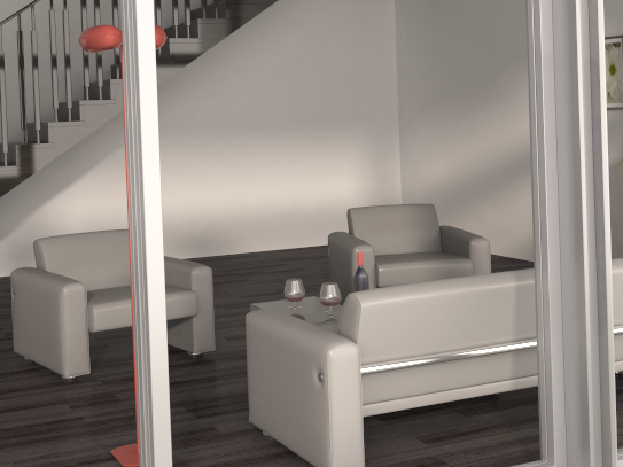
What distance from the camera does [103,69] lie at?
965 cm

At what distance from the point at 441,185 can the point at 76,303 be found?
5.66m

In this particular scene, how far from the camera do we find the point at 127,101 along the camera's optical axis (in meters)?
3.08

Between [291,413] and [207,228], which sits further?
[207,228]

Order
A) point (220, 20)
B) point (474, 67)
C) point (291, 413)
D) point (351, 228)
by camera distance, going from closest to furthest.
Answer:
point (291, 413)
point (351, 228)
point (220, 20)
point (474, 67)

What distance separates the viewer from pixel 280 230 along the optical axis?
418 inches

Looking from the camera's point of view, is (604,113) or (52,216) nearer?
(604,113)

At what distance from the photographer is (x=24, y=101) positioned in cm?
841

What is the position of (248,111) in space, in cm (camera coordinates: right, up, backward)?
(-65, 125, -1034)

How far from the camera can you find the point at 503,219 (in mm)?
9583

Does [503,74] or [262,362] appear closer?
[262,362]

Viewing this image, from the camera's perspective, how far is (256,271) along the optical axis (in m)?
9.24

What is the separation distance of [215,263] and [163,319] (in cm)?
676

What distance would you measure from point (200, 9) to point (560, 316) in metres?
6.67

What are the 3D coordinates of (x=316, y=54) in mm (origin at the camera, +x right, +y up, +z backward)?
(49, 1887, -10614)

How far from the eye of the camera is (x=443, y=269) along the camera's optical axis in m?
6.70

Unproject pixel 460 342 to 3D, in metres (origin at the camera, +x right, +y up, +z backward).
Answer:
(0.60, -0.44, -4.21)

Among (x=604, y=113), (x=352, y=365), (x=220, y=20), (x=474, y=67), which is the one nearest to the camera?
(x=604, y=113)

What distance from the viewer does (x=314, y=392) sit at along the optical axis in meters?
3.97

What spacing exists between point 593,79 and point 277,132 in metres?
6.98

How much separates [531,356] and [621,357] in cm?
52

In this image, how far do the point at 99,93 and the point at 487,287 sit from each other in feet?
17.7

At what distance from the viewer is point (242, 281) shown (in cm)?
870
